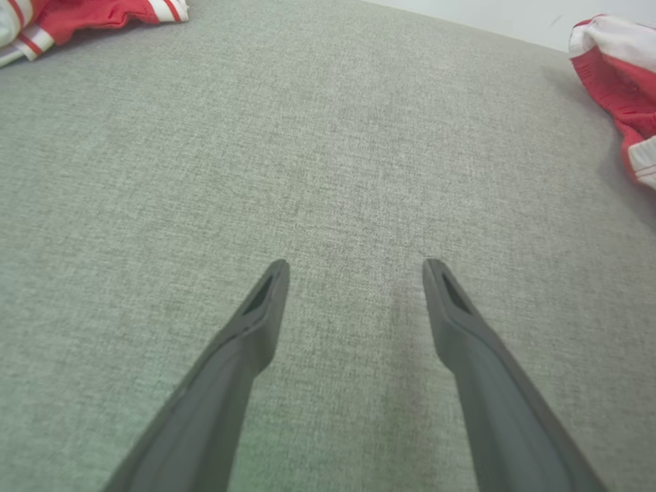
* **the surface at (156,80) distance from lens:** 19 centimeters
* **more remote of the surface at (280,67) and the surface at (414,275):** The surface at (280,67)
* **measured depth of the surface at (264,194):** 15 centimeters
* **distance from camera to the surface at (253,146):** 16 centimeters
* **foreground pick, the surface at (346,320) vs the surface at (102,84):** The surface at (346,320)
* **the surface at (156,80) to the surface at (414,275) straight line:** 17 centimeters
